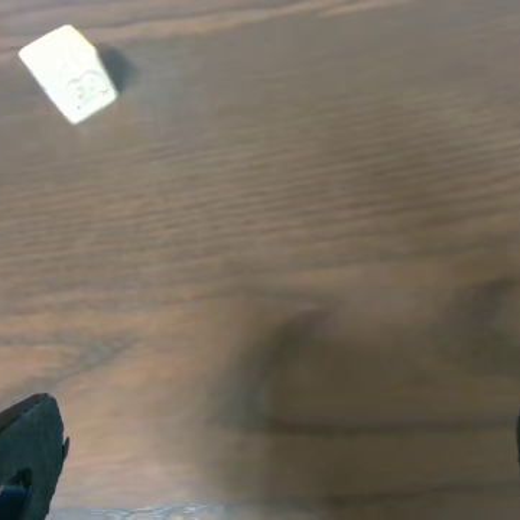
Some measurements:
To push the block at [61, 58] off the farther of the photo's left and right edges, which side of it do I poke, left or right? Left
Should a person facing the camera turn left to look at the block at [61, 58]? No
